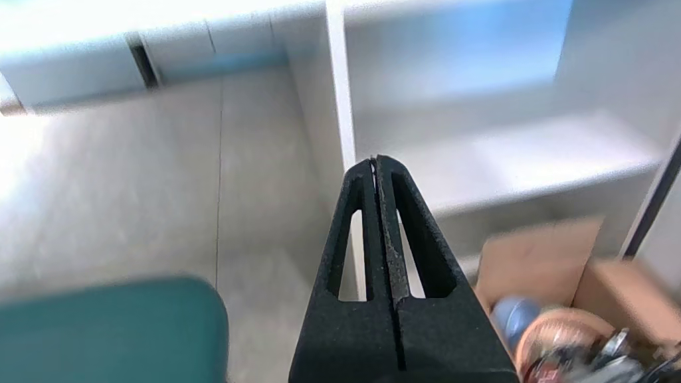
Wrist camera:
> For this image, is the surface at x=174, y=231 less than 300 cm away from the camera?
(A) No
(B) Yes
B
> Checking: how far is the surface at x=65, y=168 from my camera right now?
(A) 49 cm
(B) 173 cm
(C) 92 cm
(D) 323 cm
B
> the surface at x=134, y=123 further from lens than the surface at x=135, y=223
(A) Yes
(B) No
A
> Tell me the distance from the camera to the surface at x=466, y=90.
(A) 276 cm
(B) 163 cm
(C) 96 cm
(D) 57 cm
C
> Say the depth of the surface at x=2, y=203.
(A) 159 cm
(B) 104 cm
A
